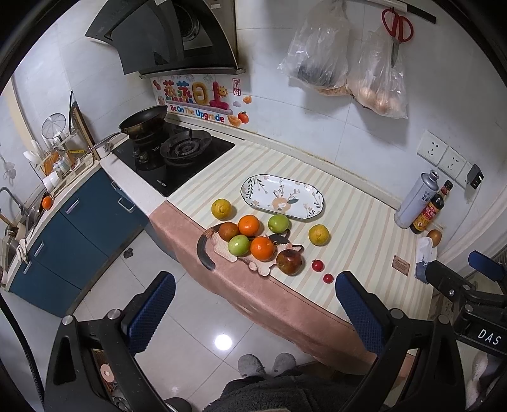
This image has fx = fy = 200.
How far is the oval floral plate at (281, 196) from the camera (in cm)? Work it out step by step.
Physical span ≈ 28.5 cm
Opposite edges: (241, 186), (324, 207)
Apparent span = sqrt((324 - 241)^2 + (207 - 186)^2) = 86 px
Depth = focal length * physical span / apparent span = 200 * 28.5 / 86 = 66.3 cm
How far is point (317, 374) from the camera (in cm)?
75.6
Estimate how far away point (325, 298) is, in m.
0.45
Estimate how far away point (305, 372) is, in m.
0.79
